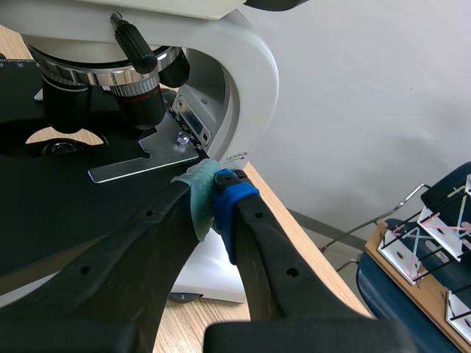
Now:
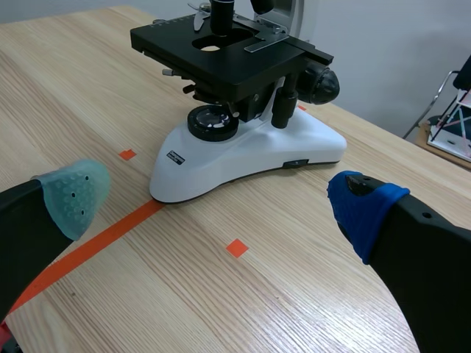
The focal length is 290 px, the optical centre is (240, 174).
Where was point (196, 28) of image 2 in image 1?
[38, 96]
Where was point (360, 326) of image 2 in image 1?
out of view
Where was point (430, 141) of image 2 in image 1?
[381, 248]
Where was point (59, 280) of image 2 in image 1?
out of view
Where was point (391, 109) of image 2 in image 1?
[357, 194]
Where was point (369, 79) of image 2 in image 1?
[346, 159]
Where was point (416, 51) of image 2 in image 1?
[398, 150]
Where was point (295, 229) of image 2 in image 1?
out of view
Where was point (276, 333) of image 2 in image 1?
out of view
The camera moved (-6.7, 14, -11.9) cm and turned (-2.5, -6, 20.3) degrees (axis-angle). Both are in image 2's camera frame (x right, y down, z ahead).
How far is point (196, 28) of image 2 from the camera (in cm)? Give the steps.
In image 1: (38, 96)
Lens distortion: small
Corrected for the turn = (38, 96) rotated by (2.5, 6, -20.3) degrees = (63, 154)
Shift in x = 63 − 196 = -133 px
Pixels from centre = 63 − 240 = -177 px
Depth = (focal length × move right − pixels from centre × move ahead) ÷ shift = (290 × (-6.7) − (-177) × (-11.9)) ÷ (-133) = (-1943 − 2106.3) ÷ (-133) = -4049.3 ÷ (-133) = 30.4 cm
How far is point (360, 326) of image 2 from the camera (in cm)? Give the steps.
In image 1: out of view, so can't triangulate
Depth by eye ≈ 29.4 cm
